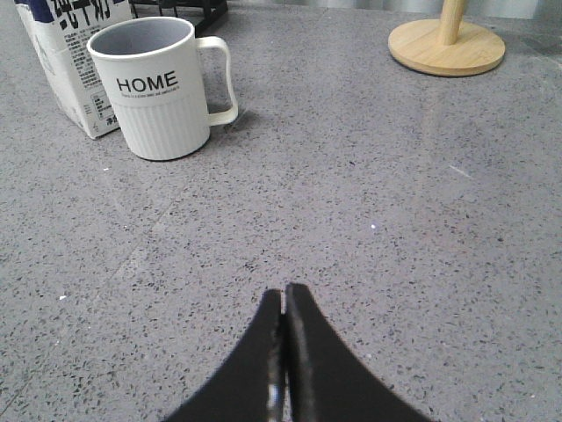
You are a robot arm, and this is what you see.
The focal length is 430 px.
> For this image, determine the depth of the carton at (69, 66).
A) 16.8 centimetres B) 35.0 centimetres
B)
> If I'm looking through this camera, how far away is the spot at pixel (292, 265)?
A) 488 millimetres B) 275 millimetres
B)
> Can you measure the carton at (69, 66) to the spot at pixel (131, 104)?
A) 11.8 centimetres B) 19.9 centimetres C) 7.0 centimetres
C)
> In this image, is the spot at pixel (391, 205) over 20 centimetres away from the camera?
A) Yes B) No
A)
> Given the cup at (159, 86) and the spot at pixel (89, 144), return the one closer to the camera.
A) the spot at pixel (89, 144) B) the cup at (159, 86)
B)
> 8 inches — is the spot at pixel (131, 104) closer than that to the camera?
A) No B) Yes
A)
